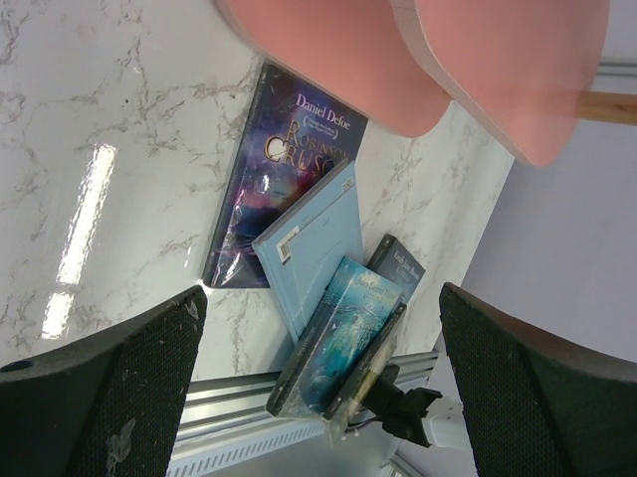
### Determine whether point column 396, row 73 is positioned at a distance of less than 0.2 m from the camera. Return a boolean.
false

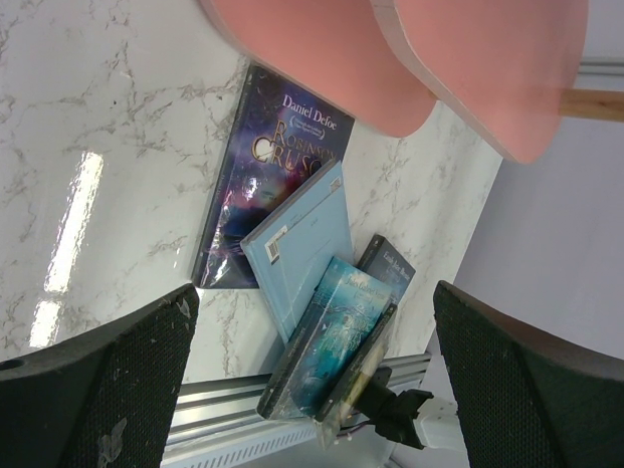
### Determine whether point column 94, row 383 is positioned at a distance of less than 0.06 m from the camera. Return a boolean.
false

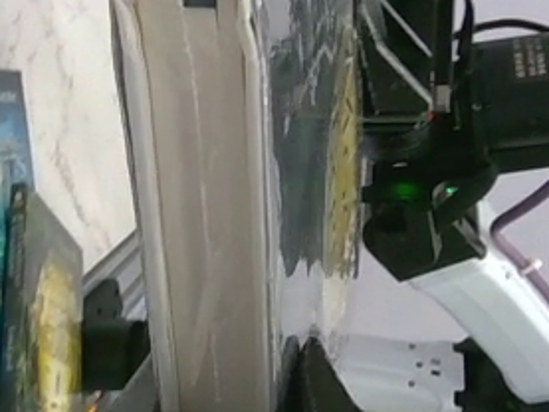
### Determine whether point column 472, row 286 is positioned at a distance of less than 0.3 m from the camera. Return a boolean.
false

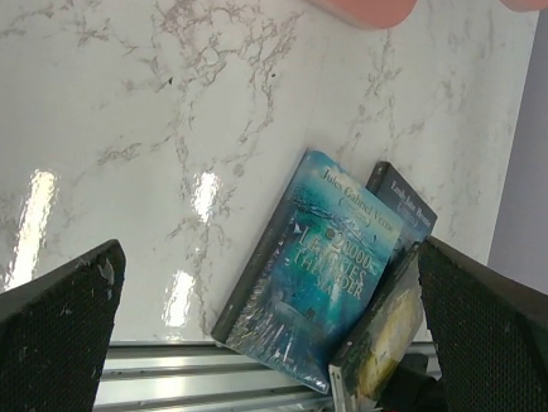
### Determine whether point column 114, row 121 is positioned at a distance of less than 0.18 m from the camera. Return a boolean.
false

